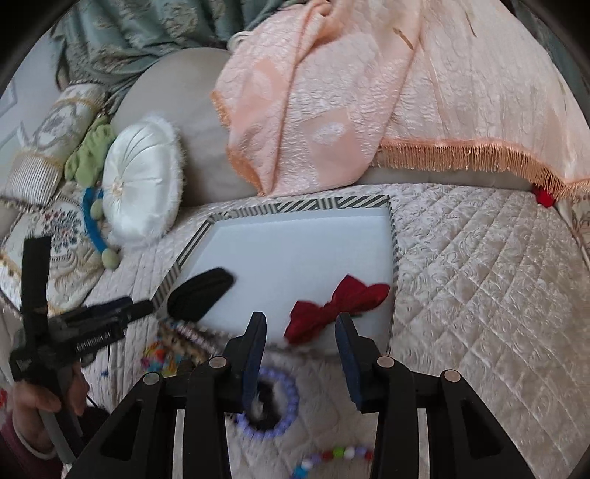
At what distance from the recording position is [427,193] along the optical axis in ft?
1.091

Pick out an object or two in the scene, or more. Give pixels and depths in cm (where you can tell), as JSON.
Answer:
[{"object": "lilac bead bracelet", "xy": [283, 408]}, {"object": "red fabric bow", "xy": [331, 307], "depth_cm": 22.0}]

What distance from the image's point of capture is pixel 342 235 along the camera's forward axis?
1.040ft

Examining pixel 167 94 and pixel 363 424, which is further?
pixel 167 94

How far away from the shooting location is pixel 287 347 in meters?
0.192

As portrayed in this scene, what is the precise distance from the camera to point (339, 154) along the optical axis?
0.362m

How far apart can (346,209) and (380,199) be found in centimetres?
5.5

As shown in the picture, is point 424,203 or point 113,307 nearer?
point 113,307

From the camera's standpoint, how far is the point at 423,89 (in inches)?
9.30

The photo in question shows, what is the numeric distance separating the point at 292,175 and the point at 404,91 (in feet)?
0.902

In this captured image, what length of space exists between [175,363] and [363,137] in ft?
1.409

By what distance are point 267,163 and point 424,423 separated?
474 mm

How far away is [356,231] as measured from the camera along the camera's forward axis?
1.033 feet

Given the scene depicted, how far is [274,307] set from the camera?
0.267 meters

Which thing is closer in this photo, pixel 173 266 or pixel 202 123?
pixel 173 266

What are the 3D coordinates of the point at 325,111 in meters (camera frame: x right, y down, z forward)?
(0.049, -0.260, 0.330)

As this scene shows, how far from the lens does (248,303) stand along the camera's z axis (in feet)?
0.930

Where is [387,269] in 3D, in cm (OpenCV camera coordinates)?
(10.7, 0.9, 25.3)
